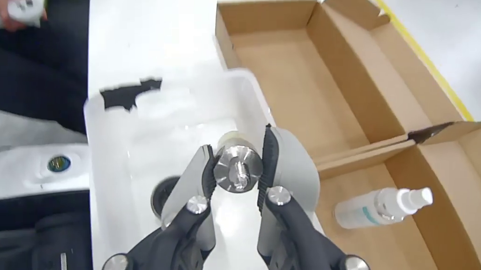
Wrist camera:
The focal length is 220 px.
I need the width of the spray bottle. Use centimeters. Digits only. 4.0
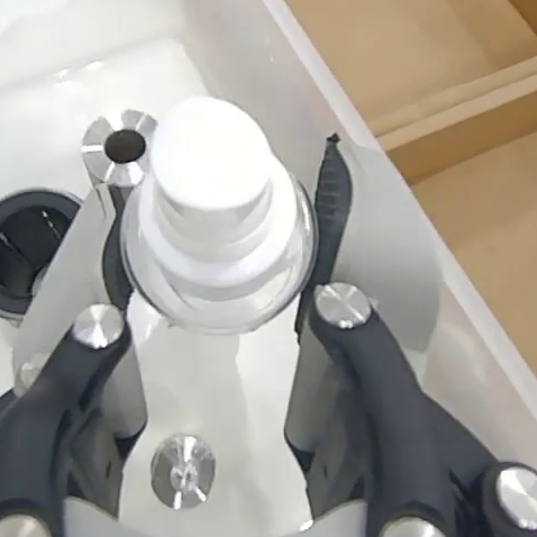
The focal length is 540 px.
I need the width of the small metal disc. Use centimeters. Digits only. 2.8
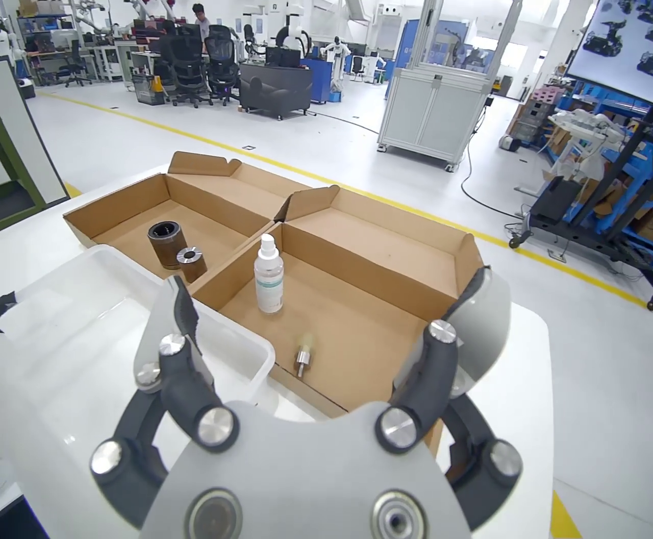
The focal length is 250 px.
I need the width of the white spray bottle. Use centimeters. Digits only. 3.8
